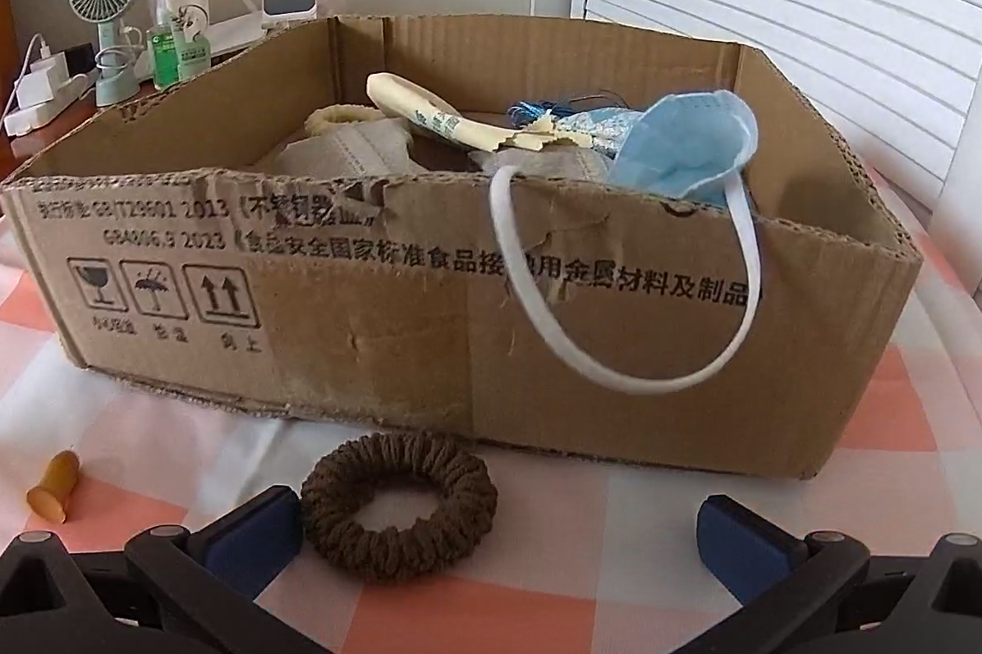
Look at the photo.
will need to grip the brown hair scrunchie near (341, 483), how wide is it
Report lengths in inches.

1.9 in.

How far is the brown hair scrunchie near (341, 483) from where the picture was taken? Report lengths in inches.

5.9 in.

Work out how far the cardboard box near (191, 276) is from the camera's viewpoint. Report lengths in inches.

5.7 in.

